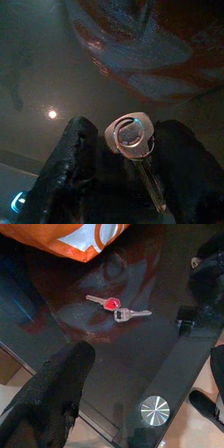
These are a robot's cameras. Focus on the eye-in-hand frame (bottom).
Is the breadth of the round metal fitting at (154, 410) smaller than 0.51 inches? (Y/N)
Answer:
N
